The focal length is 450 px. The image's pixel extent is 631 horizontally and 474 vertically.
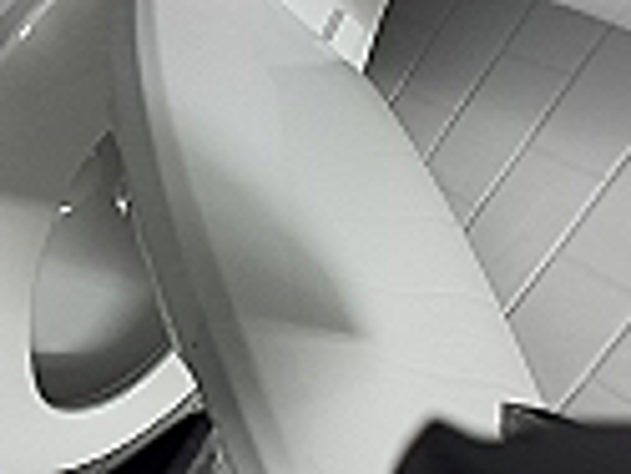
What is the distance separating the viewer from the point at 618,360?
1.578 ft

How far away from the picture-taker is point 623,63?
1.528 ft

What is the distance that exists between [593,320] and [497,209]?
143mm

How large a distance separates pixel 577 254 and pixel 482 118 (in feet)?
0.57

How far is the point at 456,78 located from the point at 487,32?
2.29 inches

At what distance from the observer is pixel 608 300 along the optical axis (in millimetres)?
458

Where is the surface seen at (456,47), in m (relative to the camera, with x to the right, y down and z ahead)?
(0.168, -0.226, 0.560)

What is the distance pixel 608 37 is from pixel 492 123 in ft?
0.43

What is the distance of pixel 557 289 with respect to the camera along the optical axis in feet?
1.54

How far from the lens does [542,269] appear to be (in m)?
0.47

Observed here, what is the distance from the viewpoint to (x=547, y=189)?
47.1cm

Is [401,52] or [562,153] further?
[401,52]

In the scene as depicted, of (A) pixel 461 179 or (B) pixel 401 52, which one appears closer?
(A) pixel 461 179

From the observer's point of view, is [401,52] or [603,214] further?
[401,52]

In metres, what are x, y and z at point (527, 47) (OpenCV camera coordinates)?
(0.225, -0.202, 0.505)

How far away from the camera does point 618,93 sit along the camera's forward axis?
1.509 ft

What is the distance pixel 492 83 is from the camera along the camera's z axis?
1.699 feet

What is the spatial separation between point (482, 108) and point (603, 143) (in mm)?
122

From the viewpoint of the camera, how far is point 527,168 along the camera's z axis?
484 mm

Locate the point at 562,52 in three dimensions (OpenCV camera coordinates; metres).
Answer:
(0.252, -0.189, 0.488)

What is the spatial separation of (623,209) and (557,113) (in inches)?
4.47
